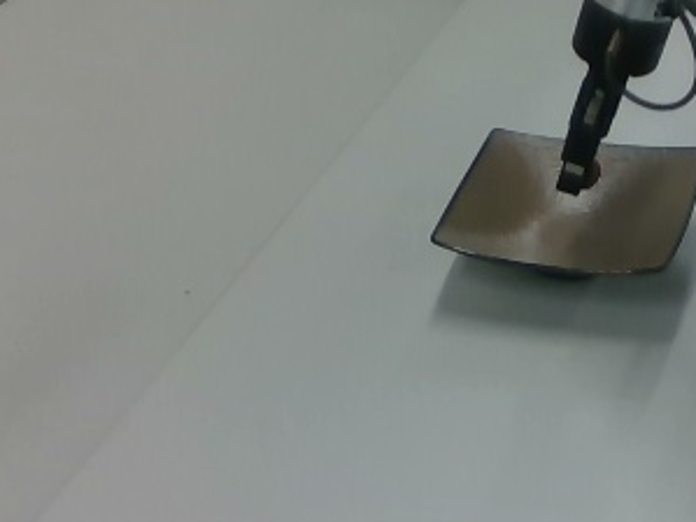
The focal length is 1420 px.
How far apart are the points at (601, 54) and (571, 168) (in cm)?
11.4
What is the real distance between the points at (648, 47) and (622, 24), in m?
0.03
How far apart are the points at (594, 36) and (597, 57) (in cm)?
1.7
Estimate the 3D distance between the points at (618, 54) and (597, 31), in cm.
2.5
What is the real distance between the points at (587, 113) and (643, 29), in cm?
7.9
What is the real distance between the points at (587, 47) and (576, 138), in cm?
7.4
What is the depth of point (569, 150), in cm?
118.0
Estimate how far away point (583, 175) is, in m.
1.22
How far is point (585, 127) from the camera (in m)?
1.15
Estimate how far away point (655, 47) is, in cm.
113.7
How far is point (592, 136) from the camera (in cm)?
115.5
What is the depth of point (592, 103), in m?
1.15
